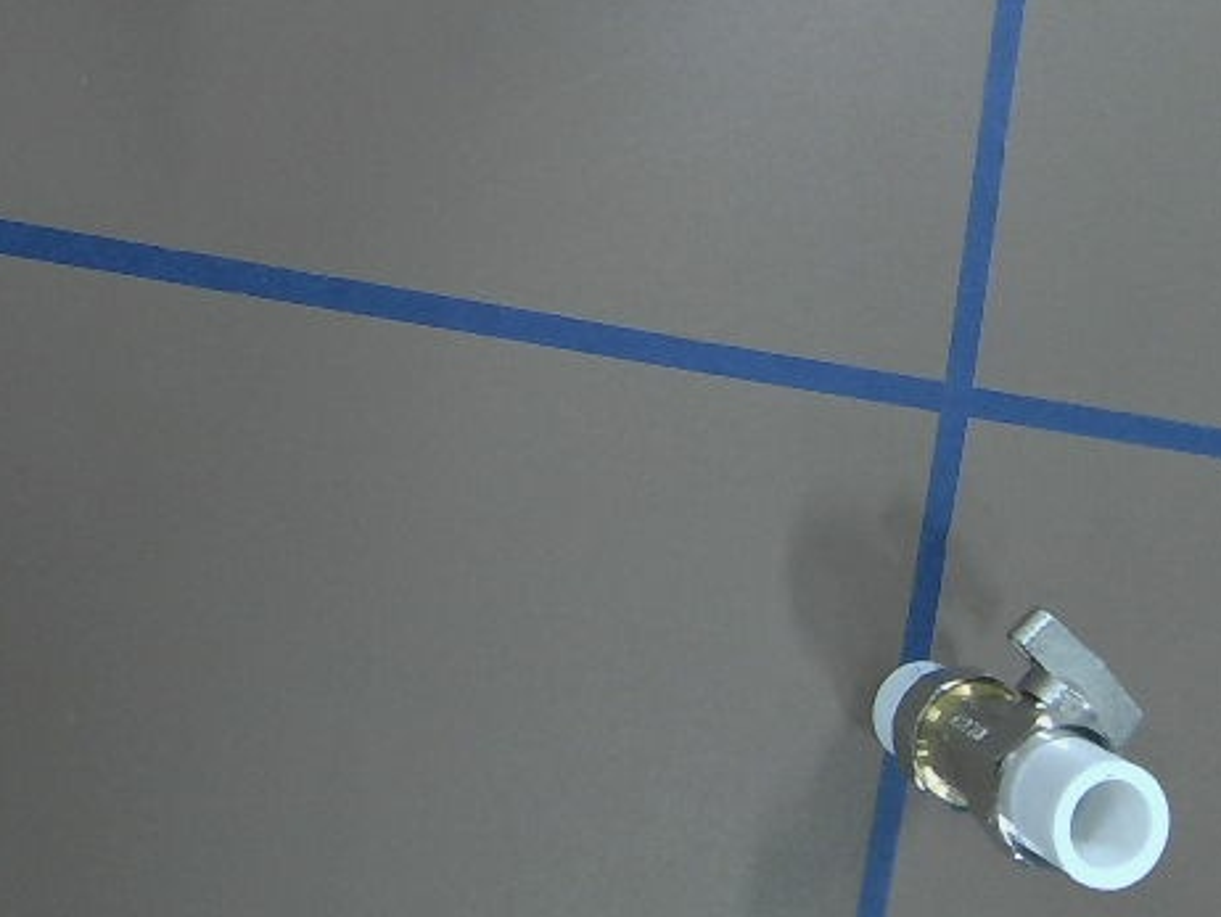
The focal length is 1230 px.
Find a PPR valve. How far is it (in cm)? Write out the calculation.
Location: (1018, 751)
Edges: (956, 670), (1153, 866)
Apparent size = √((1153 - 956)² + (866 - 670)²) = 278 px
Physical size ≈ 7.4 cm
Distance = focal length · physical size / apparent size = 1230 · 7.4 / 278 = 32.7 cm
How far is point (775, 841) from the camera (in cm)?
39.7
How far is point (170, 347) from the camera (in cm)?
36.7
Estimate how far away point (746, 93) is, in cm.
39.2
